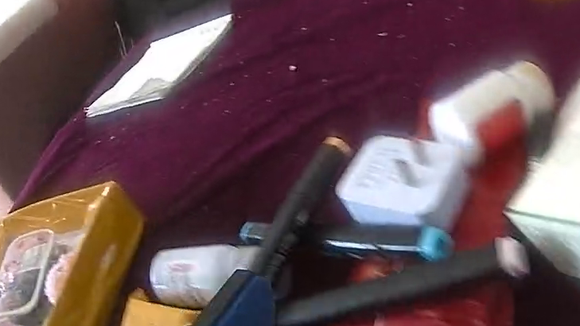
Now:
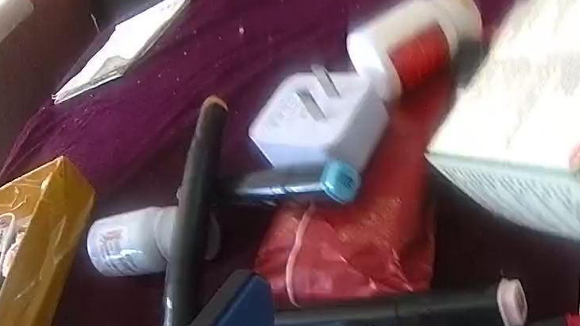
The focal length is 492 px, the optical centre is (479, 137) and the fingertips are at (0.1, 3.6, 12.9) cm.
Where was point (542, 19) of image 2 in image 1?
out of view
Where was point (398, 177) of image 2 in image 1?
[482, 238]
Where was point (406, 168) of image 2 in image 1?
[488, 229]
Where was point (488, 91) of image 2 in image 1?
[566, 162]
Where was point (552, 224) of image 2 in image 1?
out of view
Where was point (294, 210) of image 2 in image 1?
[380, 264]
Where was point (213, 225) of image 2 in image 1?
[285, 267]
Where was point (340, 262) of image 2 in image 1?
[431, 317]
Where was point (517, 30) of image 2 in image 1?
out of view
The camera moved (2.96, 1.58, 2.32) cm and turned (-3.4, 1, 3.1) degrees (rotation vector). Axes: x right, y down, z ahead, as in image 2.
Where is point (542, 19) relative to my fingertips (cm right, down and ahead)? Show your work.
Same point in image 1: out of view, so can't triangulate
Depth by eye ≈ 16.9 cm
Right of the camera ≈ 2.2 cm
Down from the camera ≈ -4.2 cm
Offset = (right, down, depth) - fingertips = (2.2, -4.2, 16.9) - (0.1, 3.6, 12.9) = (2.1, -7.8, 4.0) cm
Would closing now pinch that exact spot? no
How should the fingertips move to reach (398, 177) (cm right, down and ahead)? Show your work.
Same point in image 1: (482, 238)
Lens distortion: small
With the camera's turn undone = (482, 238) rotated by (3.4, -1, -3.1) degrees = (478, 208)
Disparity in x = 478 - 398 = 80 px
Pixels from centre = 478 - 479 = -1 px
Depth = (focal length · move right - pixels from centre · move ahead) / disparity = (492 · 2.96 - (-1) · 2.32) / 80 = (1456.32 - (-2.32)) / 80 = 1458.64 / 80 = 18.2 cm
Right of the camera = (x - centre x) · depth / focal length = (398 - 479) · 18.2 / 492 = -3.0 cm
Down from the camera = (y - centre y) · depth / focal length = (177 - 137) · 18.2 / 492 = 1.5 cm
Offset = (right, down, depth) - fingertips = (-3.0, 1.5, 18.2) - (0.1, 3.6, 12.9) = (-3.1, -2.1, 5.3) cm
Would closing now pinch that exact spot? no
